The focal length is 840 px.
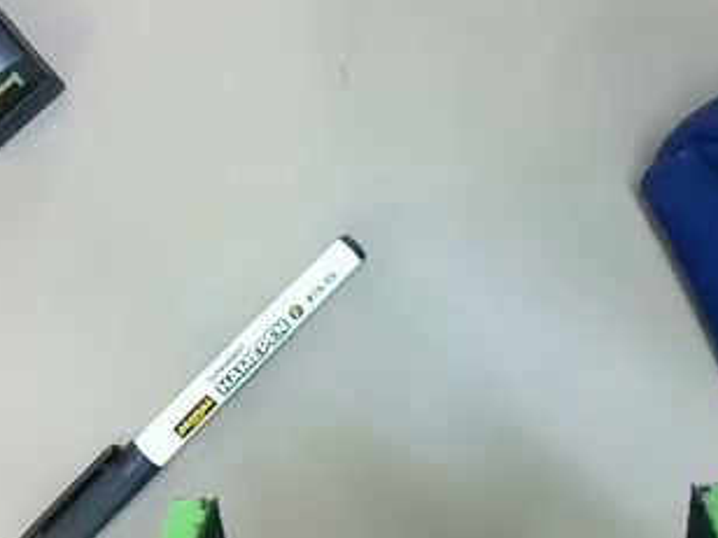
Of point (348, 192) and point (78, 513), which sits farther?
point (348, 192)

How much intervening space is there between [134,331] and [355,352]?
6.7 cm

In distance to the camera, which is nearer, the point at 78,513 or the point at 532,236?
the point at 78,513

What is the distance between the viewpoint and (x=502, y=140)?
0.263 m

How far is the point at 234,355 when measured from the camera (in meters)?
0.242

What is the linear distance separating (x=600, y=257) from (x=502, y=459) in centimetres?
7.2

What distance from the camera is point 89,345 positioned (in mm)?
245

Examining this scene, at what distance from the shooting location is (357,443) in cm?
24.6

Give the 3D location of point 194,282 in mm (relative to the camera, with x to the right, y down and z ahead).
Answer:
(-50, 4, 250)

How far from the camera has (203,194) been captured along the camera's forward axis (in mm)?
254

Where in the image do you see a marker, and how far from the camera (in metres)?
(189, 406), 0.237 metres

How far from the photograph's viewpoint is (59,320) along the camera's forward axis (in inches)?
9.68

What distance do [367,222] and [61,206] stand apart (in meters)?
0.096

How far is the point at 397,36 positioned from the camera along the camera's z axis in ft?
0.872

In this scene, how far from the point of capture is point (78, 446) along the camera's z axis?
24.1cm

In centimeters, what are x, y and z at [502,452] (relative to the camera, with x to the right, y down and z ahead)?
(4.3, 5.6, 24.8)

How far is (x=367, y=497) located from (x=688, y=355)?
0.371ft
